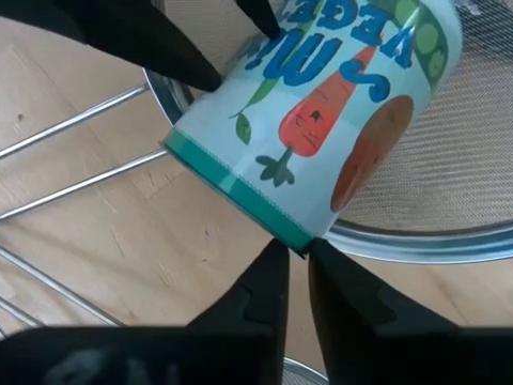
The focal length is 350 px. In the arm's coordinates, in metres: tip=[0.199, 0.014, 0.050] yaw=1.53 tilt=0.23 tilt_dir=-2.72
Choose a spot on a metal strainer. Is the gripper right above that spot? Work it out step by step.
Metal strainer: at (456, 203)
Going straight down, the gripper lands at: (302, 213)
Gap right in the picture ≈ 0.070 m
Gap up in the picture ≈ 0.006 m
Picture right, in the arm's axes = (cos(yaw), sin(yaw)) = (cos(1.53), sin(1.53)) = (0.041, 0.999)
Picture up, in the arm's axes = (-sin(yaw), cos(yaw)) = (-0.999, 0.041)
Move = gap right × picture right + gap up × picture up = 0.070 × (0.041, 0.999) + 0.006 × (-0.999, 0.041) = (-0.003, 0.070) m
Goal = tip + move = (0.199, 0.014) + (-0.003, 0.070) = (0.196, 0.084) m
Length of the move = √((-0.003)² + 0.070²) = 0.070 m
Lined up (within 0.02 m)? 0.070 ≥ 0.02, so no
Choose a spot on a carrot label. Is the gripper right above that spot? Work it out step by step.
Carrot label: at (288, 137)
Going straight down, the gripper lands at: (302, 213)
Gap right in the picture ≈ -0.003 m
Gap up in the picture ≈ 0.036 m
Picture right, in the arm's axes = (cos(yaw), sin(yaw)) = (cos(1.53), sin(1.53)) = (0.041, 0.999)
Picture up, in the arm's axes = (-sin(yaw), cos(yaw)) = (-0.999, 0.041)
Move = gap right × picture right + gap up × picture up = -0.003 × (0.041, 0.999) + 0.036 × (-0.999, 0.041) = (-0.036, -0.002) m
Goal = tip + move = (0.199, 0.014) + (-0.036, -0.002) = (0.163, 0.012) m
Length of the move = √((-0.036)² + (-0.002)²) = 0.036 m
Lined up (within 0.02 m)? 0.036 ≥ 0.02, so no
